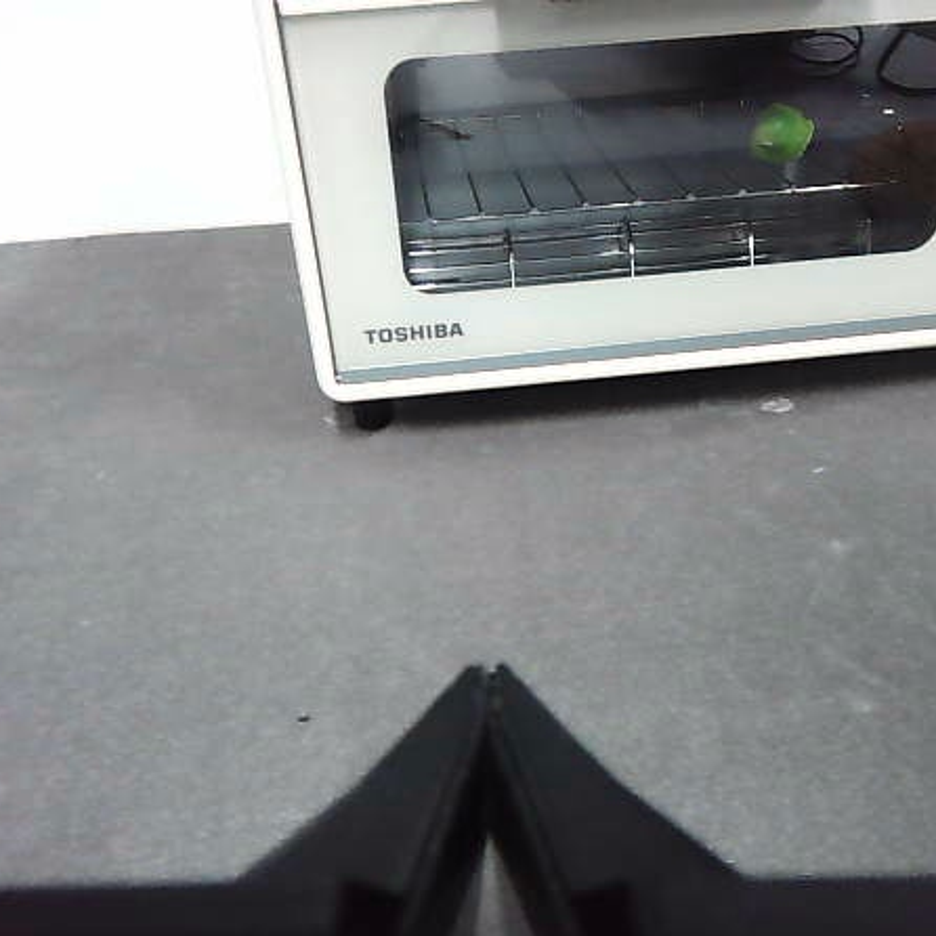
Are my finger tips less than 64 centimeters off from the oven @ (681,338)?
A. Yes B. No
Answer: A
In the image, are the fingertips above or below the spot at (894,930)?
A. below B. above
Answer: B
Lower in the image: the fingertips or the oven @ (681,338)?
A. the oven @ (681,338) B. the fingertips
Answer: B
